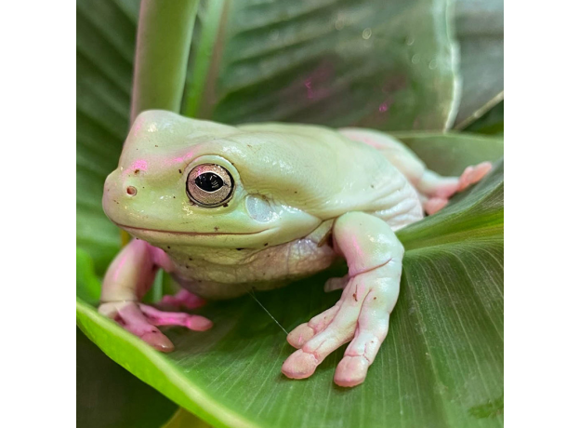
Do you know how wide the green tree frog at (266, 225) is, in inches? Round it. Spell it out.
Two inches

